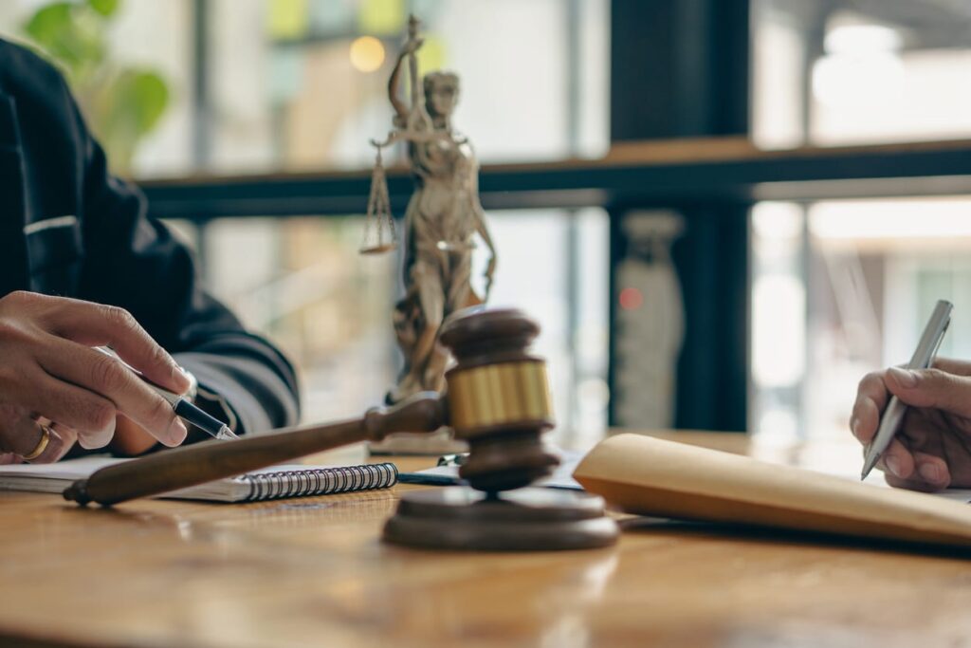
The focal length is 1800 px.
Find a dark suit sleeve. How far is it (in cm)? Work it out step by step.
Pixel: (174, 296)
Edges: (64, 89), (280, 424)
Size in the image = √((280 - 64)² + (424 - 89)²) = 399 px
Actual size ≈ 33.9 cm
Distance from the camera = focal length × actual size / size in the image = 1800 × 33.9 / 399 = 152.9 cm
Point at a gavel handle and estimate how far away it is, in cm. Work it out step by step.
Pixel: (250, 453)
Edges: (64, 496), (443, 409)
Size in the image = √((443 - 64)² + (496 - 409)²) = 389 px
Actual size ≈ 19.9 cm
Distance from the camera = focal length × actual size / size in the image = 1800 × 19.9 / 389 = 92.1 cm
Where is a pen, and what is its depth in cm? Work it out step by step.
Pixel: (915, 363)
Edges: (860, 480), (947, 301)
Size in the image = √((947 - 860)² + (480 - 301)²) = 199 px
Actual size ≈ 12.6 cm
Distance from the camera = focal length × actual size / size in the image = 1800 × 12.6 / 199 = 114.0 cm
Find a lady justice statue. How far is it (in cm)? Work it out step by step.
Pixel: (432, 220)
Edges: (412, 16), (432, 390)
Size in the image = √((432 - 412)² + (390 - 16)²) = 375 px
Actual size ≈ 27.9 cm
Distance from the camera = focal length × actual size / size in the image = 1800 × 27.9 / 375 = 133.9 cm
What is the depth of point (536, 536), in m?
0.870
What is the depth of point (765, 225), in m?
2.094
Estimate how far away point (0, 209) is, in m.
1.452
